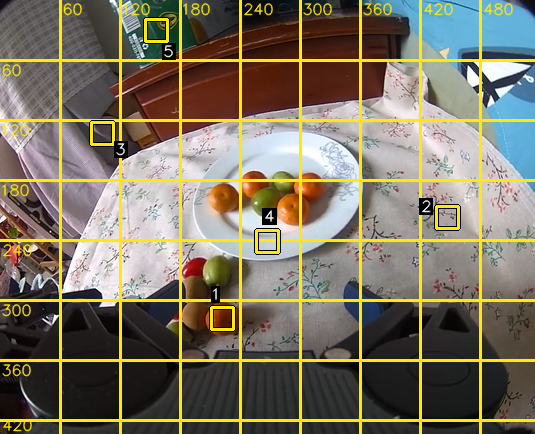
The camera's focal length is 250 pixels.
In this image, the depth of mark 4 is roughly 10 inches.
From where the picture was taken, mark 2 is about 8 inches away.
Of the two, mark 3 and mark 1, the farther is mark 3.
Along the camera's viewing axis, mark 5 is 10 inches out.
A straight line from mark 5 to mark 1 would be 15 inches long.
